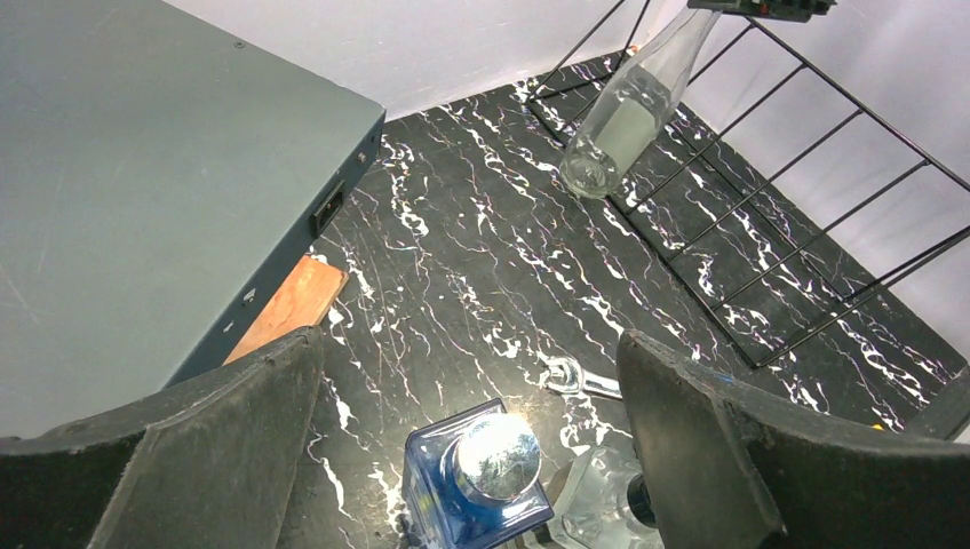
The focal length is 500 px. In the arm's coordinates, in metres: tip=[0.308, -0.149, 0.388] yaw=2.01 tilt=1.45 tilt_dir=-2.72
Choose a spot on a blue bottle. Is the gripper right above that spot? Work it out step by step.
Blue bottle: pixel (476, 502)
Going straight down, the gripper lands at: (438, 429)
Offset right in the picture ~ 0.016 m
Offset up in the picture ~ -0.033 m
Picture right, in the arm's axes = (cos(yaw), sin(yaw)) = (cos(2.01), sin(2.01)) = (-0.425, 0.905)
Picture up, in the arm's axes = (-sin(yaw), cos(yaw)) = (-0.905, -0.425)
Move = offset right * picture right + offset up * picture up = 0.016 * (-0.425, 0.905) + (-0.033) * (-0.905, -0.425) = (0.023, 0.029) m
New position = tip + move = (0.308, -0.149) + (0.023, 0.029) = (0.331, -0.120) m
Length of the move = sqrt(0.023**2 + 0.029**2) = 0.037 m
Lined up (within 0.02 m)? 0.037 >= 0.02, so no
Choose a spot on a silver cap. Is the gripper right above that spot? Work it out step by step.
Silver cap: pixel (497, 452)
Going straight down, the gripper lands at: (438, 429)
Offset right in the picture ~ 0.021 m
Offset up in the picture ~ -0.017 m
Picture right, in the arm's axes = (cos(yaw), sin(yaw)) = (cos(2.01), sin(2.01)) = (-0.425, 0.905)
Picture up, in the arm's axes = (-sin(yaw), cos(yaw)) = (-0.905, -0.425)
Move = offset right * picture right + offset up * picture up = 0.021 * (-0.425, 0.905) + (-0.017) * (-0.905, -0.425) = (0.006, 0.026) m
New position = tip + move = (0.308, -0.149) + (0.006, 0.026) = (0.314, -0.123) m
Length of the move = sqrt(0.006**2 + 0.026**2) = 0.027 m
Lined up (within 0.02 m)? 0.027 >= 0.02, so no
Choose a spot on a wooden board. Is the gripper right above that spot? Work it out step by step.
Wooden board: pixel (308, 292)
Going straight down, the gripper lands at: (438, 429)
Offset right in the picture ~ -0.130 m
Offset up in the picture ~ 0.220 m
Picture right, in the arm's axes = (cos(yaw), sin(yaw)) = (cos(2.01), sin(2.01)) = (-0.425, 0.905)
Picture up, in the arm's axes = (-sin(yaw), cos(yaw)) = (-0.905, -0.425)
Move = offset right * picture right + offset up * picture up = -0.130 * (-0.425, 0.905) + 0.220 * (-0.905, -0.425) = (-0.144, -0.211) m
New position = tip + move = (0.308, -0.149) + (-0.144, -0.211) = (0.164, -0.360) m
Length of the move = sqrt((-0.144)**2 + (-0.211)**2) = 0.255 m
Lined up (within 0.02 m)? 0.255 >= 0.02, so no
